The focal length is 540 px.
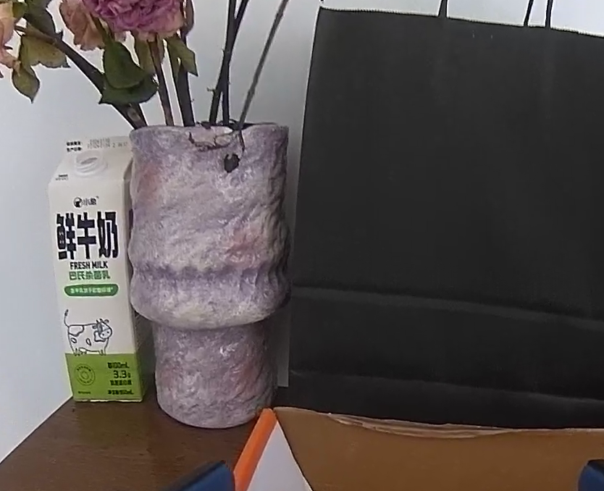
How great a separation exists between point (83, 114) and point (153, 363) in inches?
10.19

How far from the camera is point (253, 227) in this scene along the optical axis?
392mm

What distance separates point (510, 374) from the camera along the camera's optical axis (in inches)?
14.04

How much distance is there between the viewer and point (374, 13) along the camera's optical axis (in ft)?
1.142

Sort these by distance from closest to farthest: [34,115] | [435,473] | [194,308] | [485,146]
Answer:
[435,473] < [485,146] < [194,308] < [34,115]

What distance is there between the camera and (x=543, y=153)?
12.89 inches

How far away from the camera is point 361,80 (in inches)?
13.89

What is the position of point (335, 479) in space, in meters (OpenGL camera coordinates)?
(0.018, -0.148, -0.323)

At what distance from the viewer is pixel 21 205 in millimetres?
555

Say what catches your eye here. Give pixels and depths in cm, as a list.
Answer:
- milk carton (94, 274): 43.7 cm
- black paper bag (478, 223): 34.8 cm
- open cardboard box (507, 434): 29.4 cm

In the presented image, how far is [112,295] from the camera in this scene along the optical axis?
1.451 feet

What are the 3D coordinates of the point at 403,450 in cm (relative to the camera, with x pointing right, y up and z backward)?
(6.0, -12.4, -30.9)

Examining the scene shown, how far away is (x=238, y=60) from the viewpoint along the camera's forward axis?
0.460 metres

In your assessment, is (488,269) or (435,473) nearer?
(435,473)

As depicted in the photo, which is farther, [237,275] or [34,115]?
[34,115]

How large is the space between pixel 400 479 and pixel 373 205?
0.181 m

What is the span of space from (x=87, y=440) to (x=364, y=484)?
23.4 cm

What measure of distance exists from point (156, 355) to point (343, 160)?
22.9 centimetres
